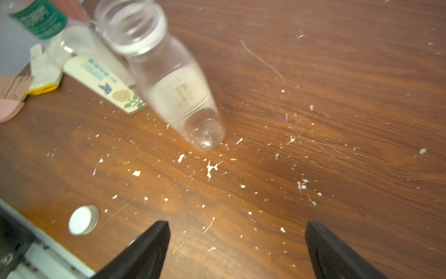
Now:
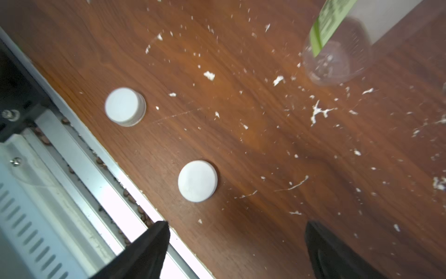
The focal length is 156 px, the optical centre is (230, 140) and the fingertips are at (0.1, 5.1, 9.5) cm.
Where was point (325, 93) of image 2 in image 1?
[213, 153]
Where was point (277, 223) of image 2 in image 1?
[201, 262]
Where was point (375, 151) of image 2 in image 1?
[254, 180]
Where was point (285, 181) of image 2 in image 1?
[200, 228]
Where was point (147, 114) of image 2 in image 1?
[99, 218]
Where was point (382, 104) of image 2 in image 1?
[250, 146]
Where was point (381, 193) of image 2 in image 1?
[265, 209]
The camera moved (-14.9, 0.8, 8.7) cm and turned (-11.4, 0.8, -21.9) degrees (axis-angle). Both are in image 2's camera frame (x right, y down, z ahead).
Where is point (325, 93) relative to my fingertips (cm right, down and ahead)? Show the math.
Match in image 1: (213, 153)
Lens distortion: small
Corrected for the turn = (213, 153) rotated by (11.4, -0.8, 21.9) degrees = (213, 115)
Disparity in x = 213 - 325 = -112 px
Pixels from centre = 213 - 230 = -17 px
Depth = (focal length × move right - pixels from centre × move ahead) / disparity = (156 × (-14.9) - (-17) × 8.7) / (-112) = (-2324.4 - (-147.9)) / (-112) = -2176.5 / (-112) = 19.4 cm
Right of the camera ≈ 11.8 cm
Down from the camera ≈ -5.5 cm
Offset = (right, down, depth) - fingertips = (11.8, -5.5, 19.4) - (0.1, 5.1, 9.5) = (11.7, -10.6, 9.9) cm
Between the fingers? no
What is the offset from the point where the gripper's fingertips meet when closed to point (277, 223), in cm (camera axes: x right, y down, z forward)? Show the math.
Match in image 1: (201, 262)
Lens distortion: small
Corrected for the turn = (201, 262) rotated by (11.4, -0.8, 21.9) degrees = (169, 202)
Disparity in x = 169 - 277 = -108 px
Pixels from centre = 169 - 230 = -61 px
Depth = (focal length × move right - pixels from centre × move ahead) / disparity = (156 × (-14.9) - (-61) × 8.7) / (-108) = (-2324.4 - (-530.7)) / (-108) = -1793.7 / (-108) = 16.6 cm
Right of the camera ≈ 5.0 cm
Down from the camera ≈ 8.2 cm
Offset = (right, down, depth) - fingertips = (5.0, 8.2, 16.6) - (0.1, 5.1, 9.5) = (4.9, 3.1, 7.1) cm
Between the fingers? no
